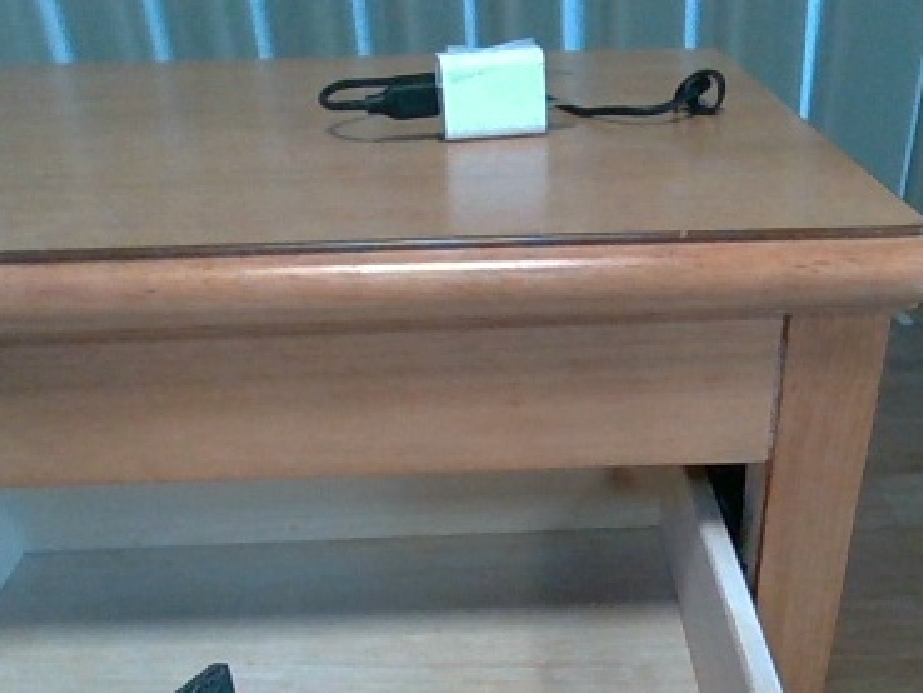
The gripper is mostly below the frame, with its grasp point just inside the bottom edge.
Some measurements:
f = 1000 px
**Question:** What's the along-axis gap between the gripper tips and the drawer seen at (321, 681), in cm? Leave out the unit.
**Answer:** 25.3

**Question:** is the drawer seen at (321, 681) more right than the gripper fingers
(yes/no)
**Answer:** no

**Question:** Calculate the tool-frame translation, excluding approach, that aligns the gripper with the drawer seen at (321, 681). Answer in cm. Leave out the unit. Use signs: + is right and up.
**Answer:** (-10.7, -22.9)

